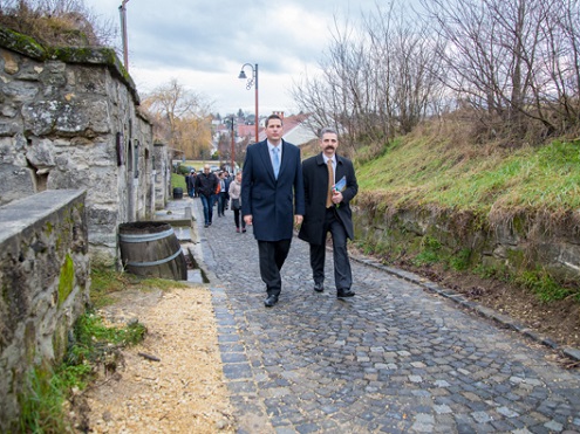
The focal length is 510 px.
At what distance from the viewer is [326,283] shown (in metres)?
6.18

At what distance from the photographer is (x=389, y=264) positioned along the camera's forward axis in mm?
7344

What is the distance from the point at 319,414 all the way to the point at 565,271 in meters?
2.88

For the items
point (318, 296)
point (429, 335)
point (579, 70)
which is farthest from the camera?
point (579, 70)

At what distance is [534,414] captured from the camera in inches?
114

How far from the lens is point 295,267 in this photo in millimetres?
7304

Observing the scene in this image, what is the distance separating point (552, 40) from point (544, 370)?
494 cm

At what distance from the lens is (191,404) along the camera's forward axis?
2.95 meters

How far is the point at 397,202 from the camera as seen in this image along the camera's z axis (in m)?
7.91

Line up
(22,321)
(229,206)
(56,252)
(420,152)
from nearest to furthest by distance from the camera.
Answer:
(22,321) < (56,252) < (420,152) < (229,206)

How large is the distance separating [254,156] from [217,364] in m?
2.28

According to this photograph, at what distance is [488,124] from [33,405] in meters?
8.21

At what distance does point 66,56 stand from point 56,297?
10.2 ft

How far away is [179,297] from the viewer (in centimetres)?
518

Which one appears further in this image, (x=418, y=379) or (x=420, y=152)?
(x=420, y=152)

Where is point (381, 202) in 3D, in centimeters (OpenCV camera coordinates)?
(155, -24, 853)

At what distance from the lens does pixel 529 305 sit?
4.69 meters

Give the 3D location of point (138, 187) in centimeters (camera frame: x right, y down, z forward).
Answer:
(-286, -55, 961)

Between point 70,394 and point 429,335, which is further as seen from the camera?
point 429,335

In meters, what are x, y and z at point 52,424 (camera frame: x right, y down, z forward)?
(-1.06, 0.93, 2.28)

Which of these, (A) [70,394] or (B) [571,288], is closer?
(A) [70,394]

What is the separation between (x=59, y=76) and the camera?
5.16 meters

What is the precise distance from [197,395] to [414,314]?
2566 mm
